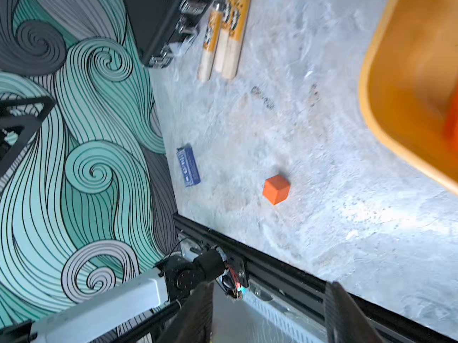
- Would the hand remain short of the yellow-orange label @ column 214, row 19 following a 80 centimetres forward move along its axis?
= No
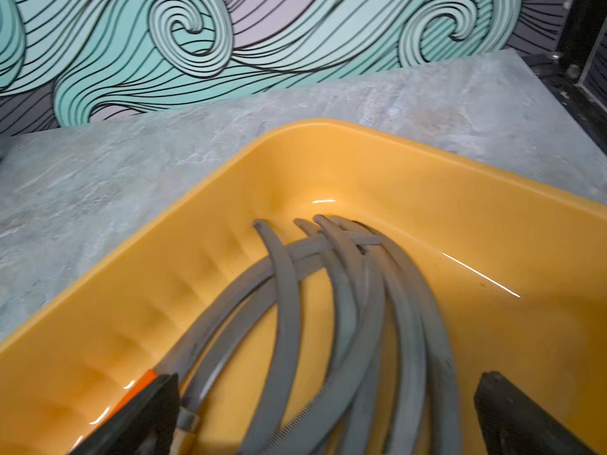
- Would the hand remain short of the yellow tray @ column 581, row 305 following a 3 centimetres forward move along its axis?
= Yes
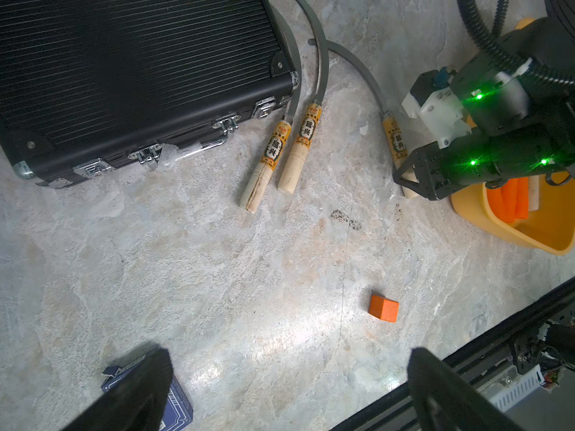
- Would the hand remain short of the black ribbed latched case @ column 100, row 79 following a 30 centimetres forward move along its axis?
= No
